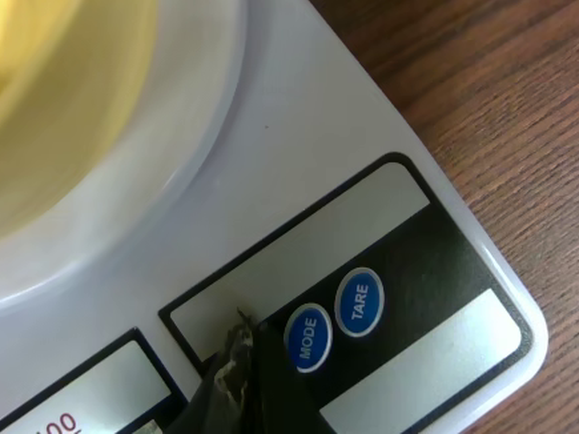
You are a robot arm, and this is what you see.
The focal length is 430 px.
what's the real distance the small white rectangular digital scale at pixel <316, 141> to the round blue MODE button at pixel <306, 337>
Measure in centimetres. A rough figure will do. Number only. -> 5
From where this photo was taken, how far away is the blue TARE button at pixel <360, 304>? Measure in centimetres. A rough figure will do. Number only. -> 10
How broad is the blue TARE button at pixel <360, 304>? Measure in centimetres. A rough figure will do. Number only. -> 1
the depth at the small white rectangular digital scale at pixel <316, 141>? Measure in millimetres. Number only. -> 104
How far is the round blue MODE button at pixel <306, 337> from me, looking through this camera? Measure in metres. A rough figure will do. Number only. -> 0.10
